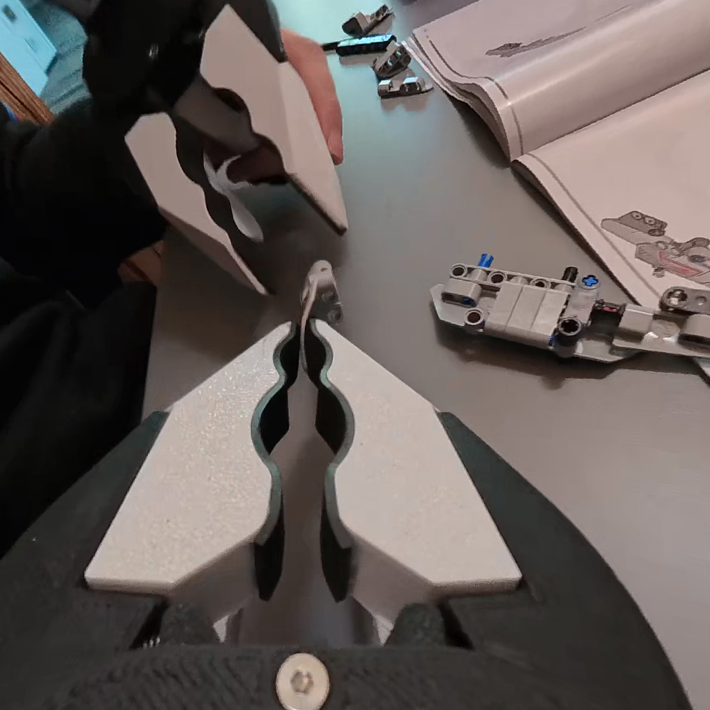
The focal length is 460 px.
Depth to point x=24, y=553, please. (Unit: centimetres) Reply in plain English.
From where the picture was taken, point x=24, y=553 is about 6cm away.

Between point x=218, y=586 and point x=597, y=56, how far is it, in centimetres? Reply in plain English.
The actual distance between point x=597, y=56 and point x=218, y=586 is close to 28cm.

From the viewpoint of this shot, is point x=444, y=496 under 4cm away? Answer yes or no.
No.

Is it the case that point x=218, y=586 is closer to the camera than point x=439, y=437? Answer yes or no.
Yes.

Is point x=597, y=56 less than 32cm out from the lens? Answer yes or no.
Yes.

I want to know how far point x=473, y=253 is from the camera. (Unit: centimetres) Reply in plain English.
Point x=473, y=253 sits 22cm from the camera.

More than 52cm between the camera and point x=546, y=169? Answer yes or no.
No.

